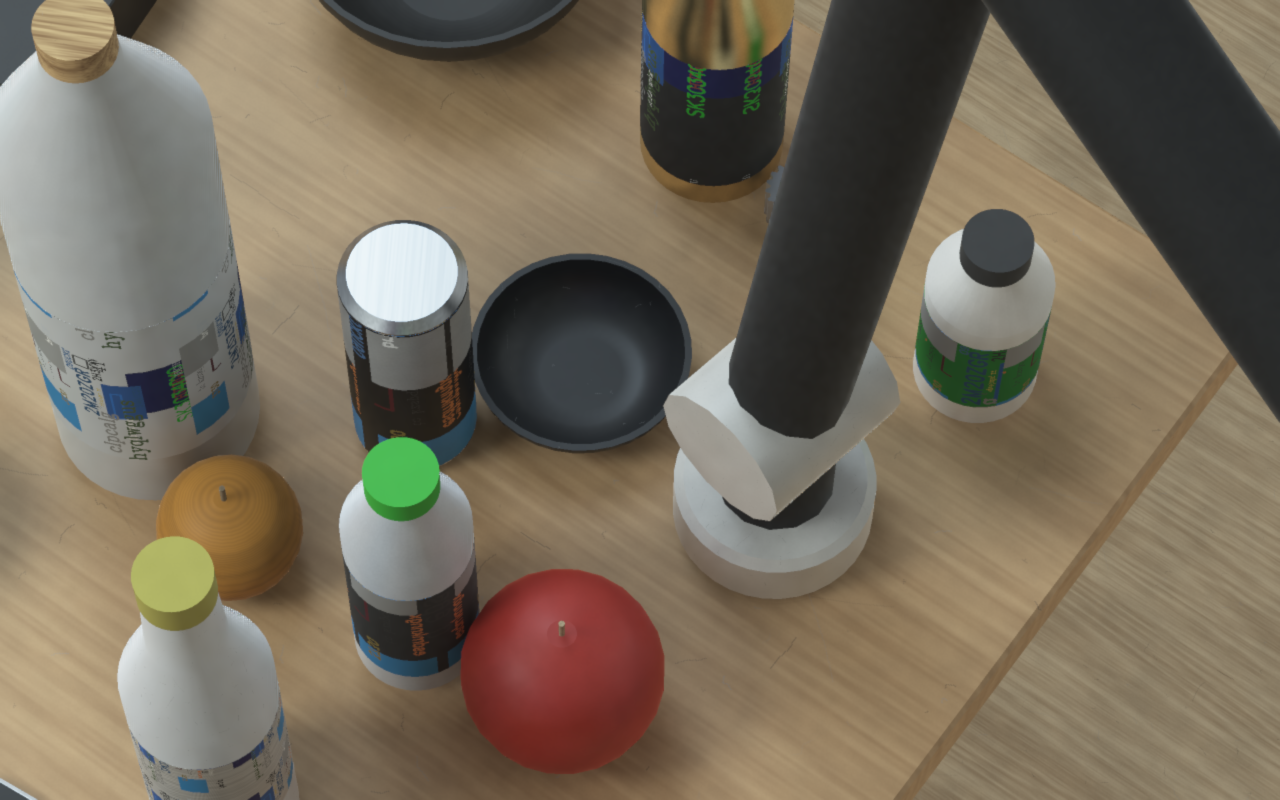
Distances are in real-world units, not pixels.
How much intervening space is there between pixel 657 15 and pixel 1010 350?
20.3 centimetres

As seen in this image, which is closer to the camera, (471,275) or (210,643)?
(210,643)

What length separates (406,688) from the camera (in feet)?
5.445

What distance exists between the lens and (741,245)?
1758 millimetres

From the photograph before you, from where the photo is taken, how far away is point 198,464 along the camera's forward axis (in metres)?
1.655

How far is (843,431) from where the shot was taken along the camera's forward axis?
5.213 feet

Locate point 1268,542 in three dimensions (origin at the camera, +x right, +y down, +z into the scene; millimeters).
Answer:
(402, 91, 2537)

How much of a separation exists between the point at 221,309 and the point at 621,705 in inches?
8.91

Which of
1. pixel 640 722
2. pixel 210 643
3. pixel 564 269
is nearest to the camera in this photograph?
pixel 210 643

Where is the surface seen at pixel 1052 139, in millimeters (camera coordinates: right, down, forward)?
(278, -175, 2670)

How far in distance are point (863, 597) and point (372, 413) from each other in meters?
0.222

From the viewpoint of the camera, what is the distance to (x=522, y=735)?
5.227ft

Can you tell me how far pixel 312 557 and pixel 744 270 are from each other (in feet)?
0.762

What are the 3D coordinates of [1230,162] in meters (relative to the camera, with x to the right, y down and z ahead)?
(0.175, -0.070, 1.173)

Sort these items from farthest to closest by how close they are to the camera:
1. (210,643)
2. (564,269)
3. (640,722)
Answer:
(564,269) → (640,722) → (210,643)

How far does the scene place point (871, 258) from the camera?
1.416 metres

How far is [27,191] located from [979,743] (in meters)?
1.118

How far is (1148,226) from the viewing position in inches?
46.98

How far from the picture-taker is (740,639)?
5.488 feet

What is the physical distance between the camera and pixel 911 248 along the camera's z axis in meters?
1.758

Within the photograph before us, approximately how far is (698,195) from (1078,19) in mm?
605

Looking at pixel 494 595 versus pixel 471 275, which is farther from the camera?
pixel 471 275
